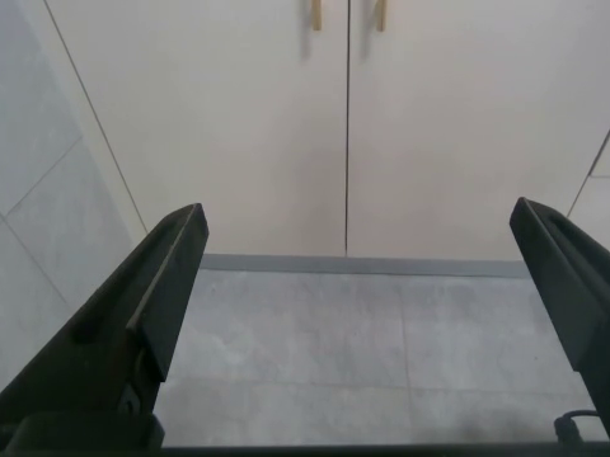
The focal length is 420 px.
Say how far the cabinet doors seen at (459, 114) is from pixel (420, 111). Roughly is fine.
6cm

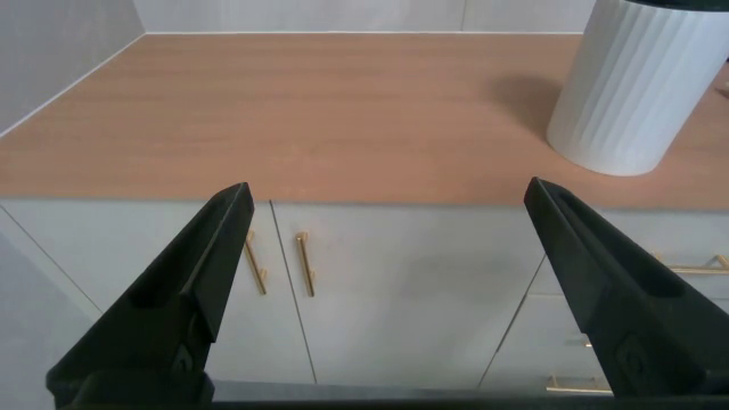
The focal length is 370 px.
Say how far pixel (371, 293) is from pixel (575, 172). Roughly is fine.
36cm

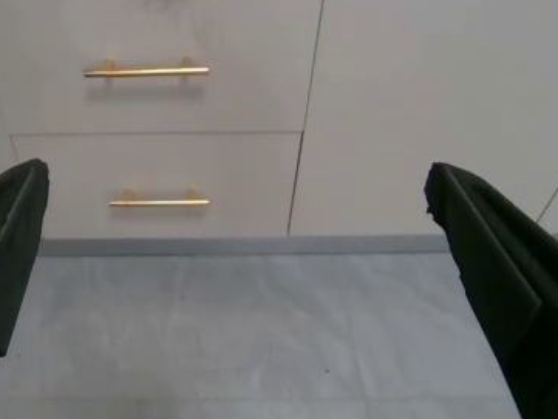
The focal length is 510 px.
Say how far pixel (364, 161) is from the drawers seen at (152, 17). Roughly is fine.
40cm

